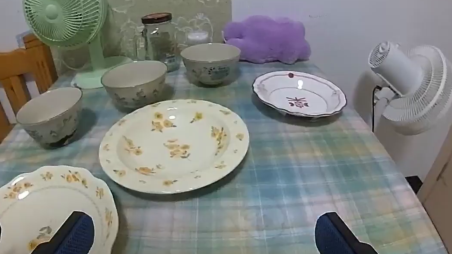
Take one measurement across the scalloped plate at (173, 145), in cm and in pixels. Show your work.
Actual span ≈ 20.1 cm
Opposite edges: (100, 158), (248, 134)
Apparent span = sqrt((248 - 100)^2 + (158 - 134)^2) = 150 px
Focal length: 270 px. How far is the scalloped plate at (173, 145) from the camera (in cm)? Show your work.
Distance = focal length * actual span / apparent span = 270 * 20.1 / 150 = 36.2 cm
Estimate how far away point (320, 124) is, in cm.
42.1
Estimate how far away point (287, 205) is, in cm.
29.6
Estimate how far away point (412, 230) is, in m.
0.235
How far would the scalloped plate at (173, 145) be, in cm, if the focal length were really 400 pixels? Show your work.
Distance = focal length * actual span / apparent span = 400 * 20.1 / 150 = 53.6 cm
